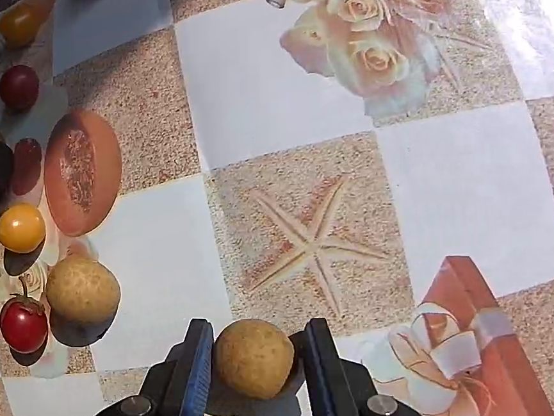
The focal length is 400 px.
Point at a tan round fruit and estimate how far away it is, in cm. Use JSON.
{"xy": [253, 351], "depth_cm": 11.0}
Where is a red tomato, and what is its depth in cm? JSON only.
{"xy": [22, 320], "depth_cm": 13.6}
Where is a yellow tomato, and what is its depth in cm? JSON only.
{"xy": [22, 227], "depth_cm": 14.0}
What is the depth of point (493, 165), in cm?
11.9
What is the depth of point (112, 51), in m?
0.151
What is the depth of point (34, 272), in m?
0.154
